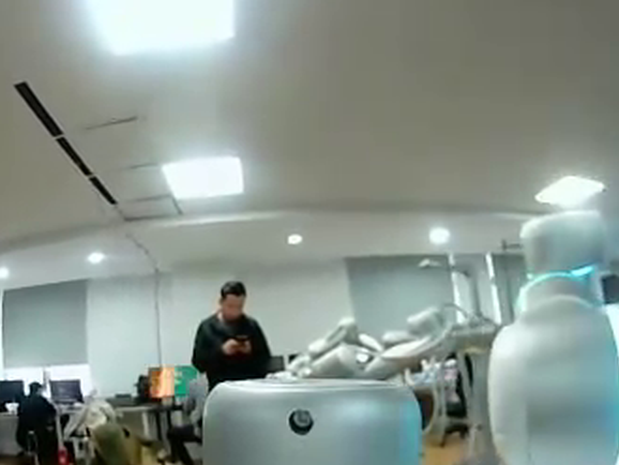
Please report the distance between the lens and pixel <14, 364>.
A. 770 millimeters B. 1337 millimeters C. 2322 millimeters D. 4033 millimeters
D
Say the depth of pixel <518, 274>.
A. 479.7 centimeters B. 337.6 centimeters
A
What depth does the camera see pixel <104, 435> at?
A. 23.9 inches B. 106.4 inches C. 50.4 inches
B
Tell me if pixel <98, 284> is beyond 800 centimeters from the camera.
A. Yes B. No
B
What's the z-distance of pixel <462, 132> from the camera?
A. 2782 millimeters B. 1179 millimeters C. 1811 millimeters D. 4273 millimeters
A
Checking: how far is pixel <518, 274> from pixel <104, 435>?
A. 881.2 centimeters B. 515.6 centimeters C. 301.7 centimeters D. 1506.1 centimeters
B
